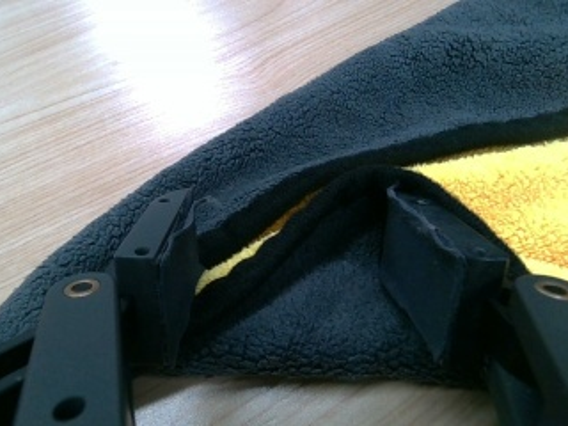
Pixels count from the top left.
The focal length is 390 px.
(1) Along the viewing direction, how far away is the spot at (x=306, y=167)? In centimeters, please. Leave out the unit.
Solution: 11.1
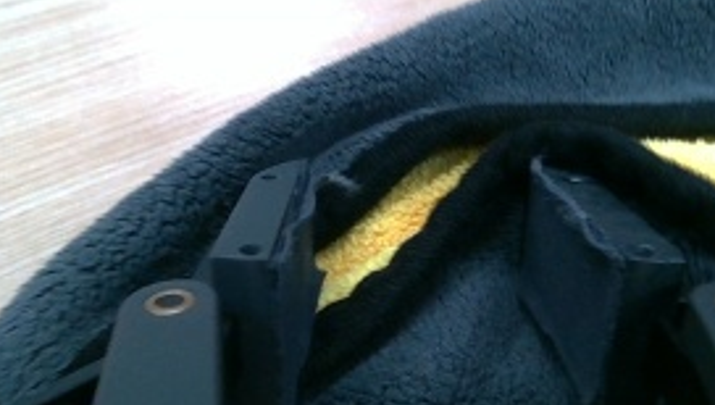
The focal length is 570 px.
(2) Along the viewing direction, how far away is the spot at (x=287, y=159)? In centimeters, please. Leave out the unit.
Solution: 10.2
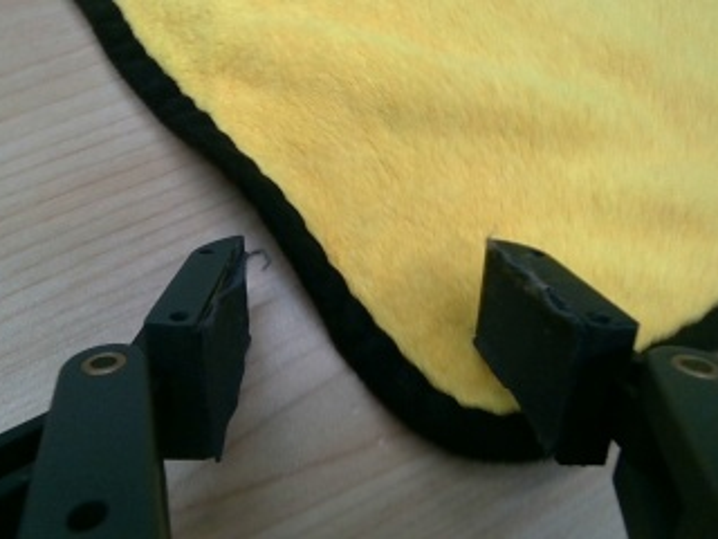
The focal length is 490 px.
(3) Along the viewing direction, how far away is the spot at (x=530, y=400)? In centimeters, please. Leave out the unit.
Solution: 8.1
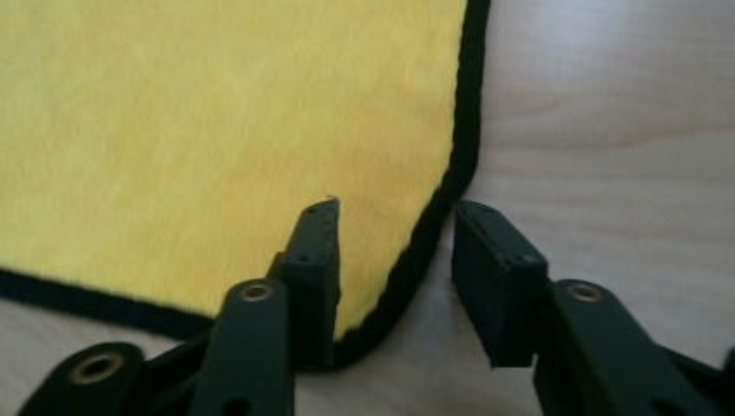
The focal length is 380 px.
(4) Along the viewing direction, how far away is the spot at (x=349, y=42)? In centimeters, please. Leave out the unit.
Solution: 16.5
